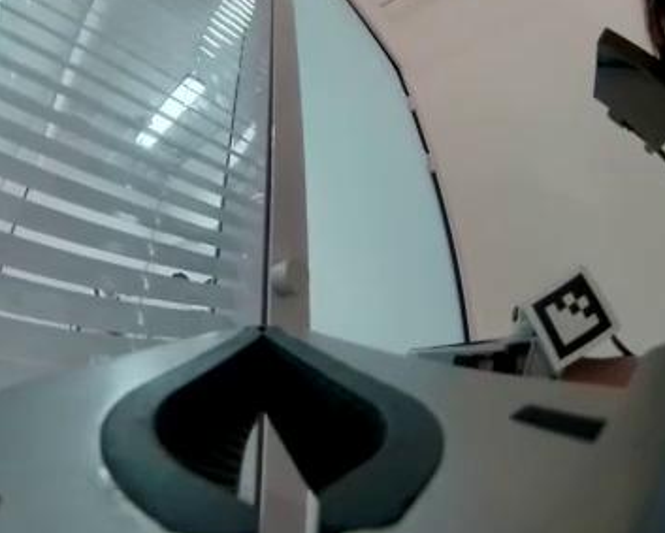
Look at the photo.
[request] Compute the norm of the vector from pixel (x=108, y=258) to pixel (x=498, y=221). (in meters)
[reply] 1.369 m
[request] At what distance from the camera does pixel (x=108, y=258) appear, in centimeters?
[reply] 13.4 cm
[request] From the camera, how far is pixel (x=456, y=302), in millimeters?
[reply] 957 mm
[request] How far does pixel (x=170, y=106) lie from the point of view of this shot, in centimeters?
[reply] 17.3 cm
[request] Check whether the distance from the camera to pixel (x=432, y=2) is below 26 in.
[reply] no
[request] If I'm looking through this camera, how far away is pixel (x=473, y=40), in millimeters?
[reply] 1345 mm
